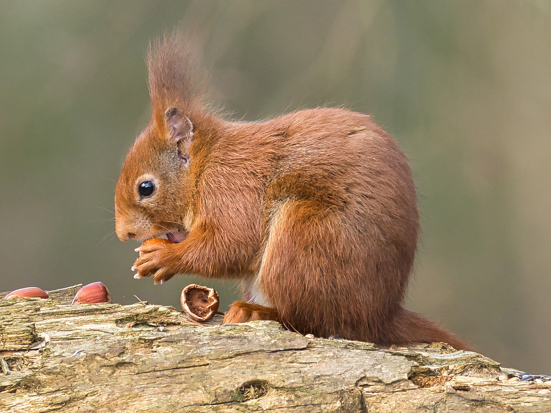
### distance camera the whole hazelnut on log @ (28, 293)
about 40.0 centimetres

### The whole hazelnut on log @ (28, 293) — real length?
about 2.0 centimetres

